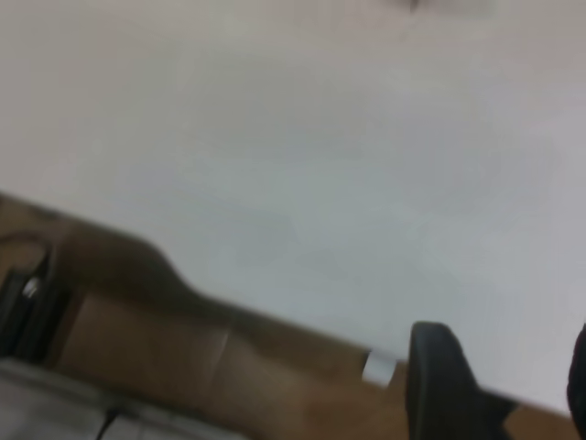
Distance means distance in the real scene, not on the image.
d(the point at (45, 168), the point at (198, 326)) ... 79.1 cm.
the point at (45, 168) camera distance ... 42.4 cm.
spatial distance the point at (448, 349) to the point at (124, 223) ... 34.2 cm.
the point at (448, 349) camera depth ... 11.0 cm.
the point at (124, 223)/the point at (198, 326) farther from lens ... The point at (198, 326).
